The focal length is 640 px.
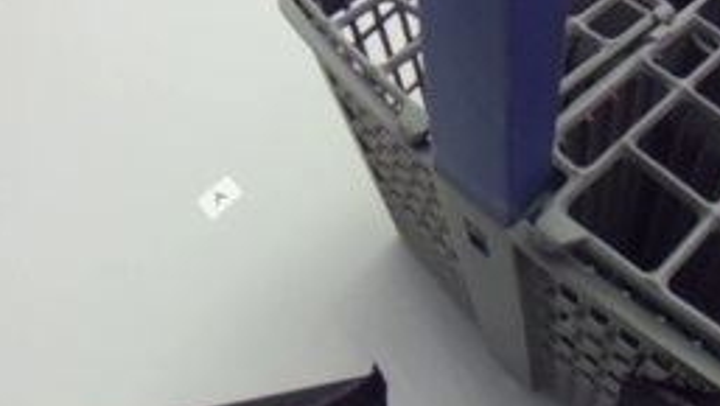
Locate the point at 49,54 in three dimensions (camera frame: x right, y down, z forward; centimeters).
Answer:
(-20.9, -9.6, 37.6)

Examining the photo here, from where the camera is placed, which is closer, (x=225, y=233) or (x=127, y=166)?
(x=225, y=233)

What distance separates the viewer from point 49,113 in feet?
1.122

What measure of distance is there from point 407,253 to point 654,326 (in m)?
0.139

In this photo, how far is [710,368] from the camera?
9.3cm

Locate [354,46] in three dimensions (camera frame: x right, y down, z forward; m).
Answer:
(-0.002, -0.038, 0.153)

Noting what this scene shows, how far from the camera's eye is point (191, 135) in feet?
0.973

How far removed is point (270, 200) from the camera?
0.868 ft

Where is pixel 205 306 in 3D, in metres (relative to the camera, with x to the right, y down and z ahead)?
(-0.062, 0.040, 0.247)

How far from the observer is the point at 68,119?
33.4 centimetres

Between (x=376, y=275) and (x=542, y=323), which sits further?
(x=376, y=275)

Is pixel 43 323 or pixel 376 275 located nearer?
pixel 376 275

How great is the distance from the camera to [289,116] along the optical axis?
28.6 cm

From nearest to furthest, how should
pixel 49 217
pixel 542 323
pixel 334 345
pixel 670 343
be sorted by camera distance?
1. pixel 670 343
2. pixel 542 323
3. pixel 334 345
4. pixel 49 217

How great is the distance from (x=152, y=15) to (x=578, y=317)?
0.324 metres

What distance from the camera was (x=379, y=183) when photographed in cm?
20.6

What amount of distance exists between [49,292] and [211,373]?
0.339ft

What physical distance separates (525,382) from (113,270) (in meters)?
0.184

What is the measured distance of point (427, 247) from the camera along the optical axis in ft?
0.671

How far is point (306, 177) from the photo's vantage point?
26.5cm

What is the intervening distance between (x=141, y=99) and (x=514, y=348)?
0.240 meters

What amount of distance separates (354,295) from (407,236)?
31 mm

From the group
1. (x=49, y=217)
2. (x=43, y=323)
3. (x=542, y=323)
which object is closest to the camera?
(x=542, y=323)
